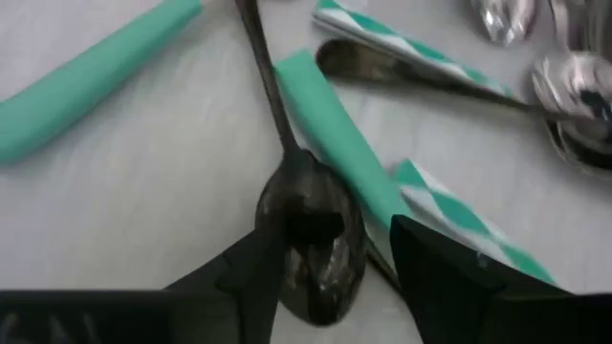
Suppose someone nudged the teal spoon handle at (45, 108) farther from the gripper. In the camera's view, would it shift right or left? Answer in JSON. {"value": "left"}
To keep a tool well away from the teal spoon handle at (45, 108), on which side of the teal-and-white patterned handle at (426, 192) should it wait, right or left in the image? Answer in JSON. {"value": "right"}
If horizontal pixel positions are counted from the image's left edge, is the teal-and-white patterned handle at (426, 192)'s value larger or smaller than the gripper's? Answer in JSON. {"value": "larger"}
Were the photo printed and hung upside down on a wall, which of the teal-and-white patterned handle at (426, 192) or the teal spoon handle at (45, 108) would be seen nearer the floor? Answer in JSON. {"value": "the teal spoon handle"}
